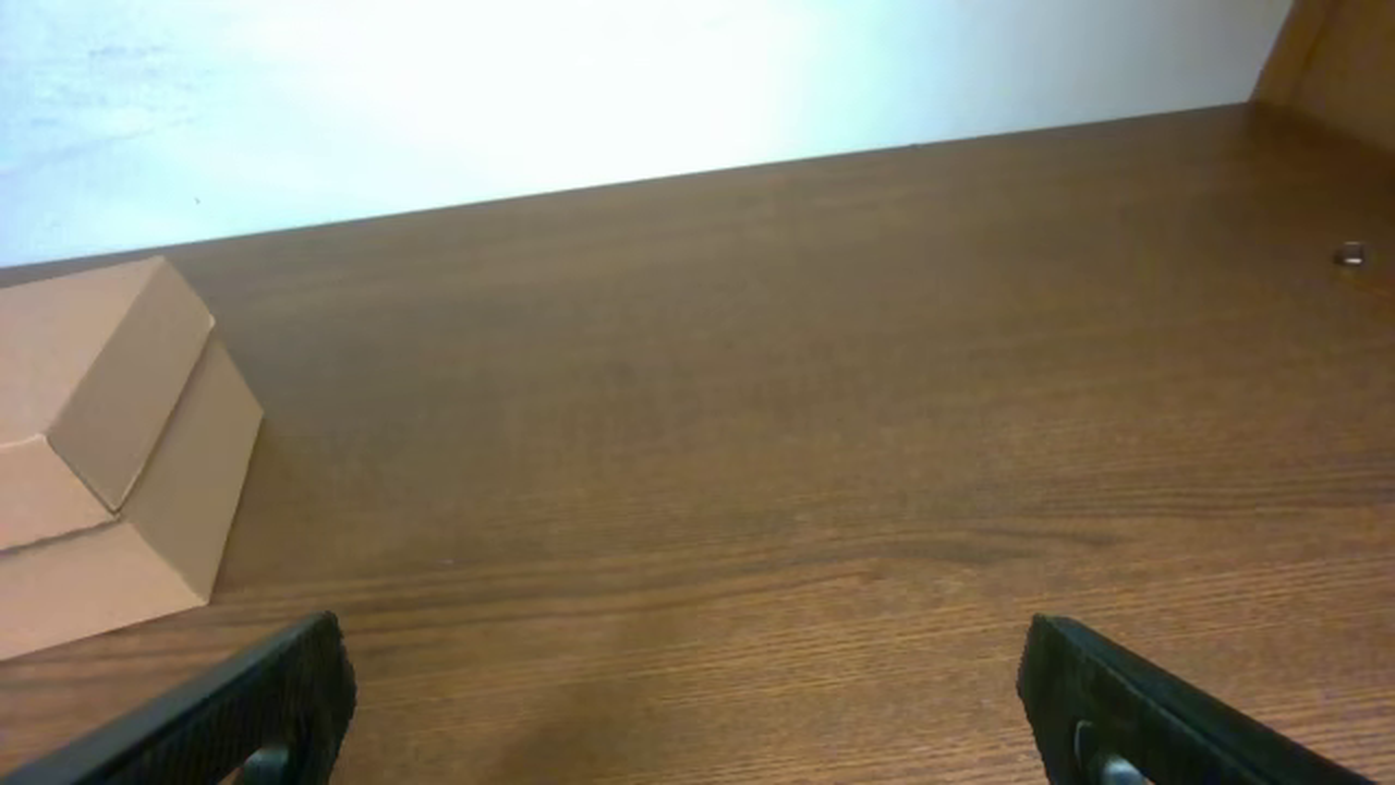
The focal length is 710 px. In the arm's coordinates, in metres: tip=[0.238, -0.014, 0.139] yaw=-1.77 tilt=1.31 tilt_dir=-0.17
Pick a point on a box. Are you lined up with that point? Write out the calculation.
Box: pixel (127, 404)
Where the gripper would land, going straight down: below the image
Error right in the image ≈ -0.233 m
Error up in the image ≈ 0.157 m
Image right, in the arm's axes = (cos(yaw), sin(yaw)) = (cos(-1.77), sin(-1.77)) = (-0.198, -0.980)
Image up, in the arm's axes = (-sin(yaw), cos(yaw)) = (0.980, -0.198)
Move = error right × image right + error up × image up = -0.233 × (-0.198, -0.980) + 0.157 × (0.980, -0.198) = (0.200, 0.197) m
Target = tip + move = (0.238, -0.014) + (0.200, 0.197) = (0.438, 0.183) m
Length of the move = √(0.200² + 0.197²) = 0.281 m
Lined up (within 0.02 m)? 0.281 ≥ 0.02, so no
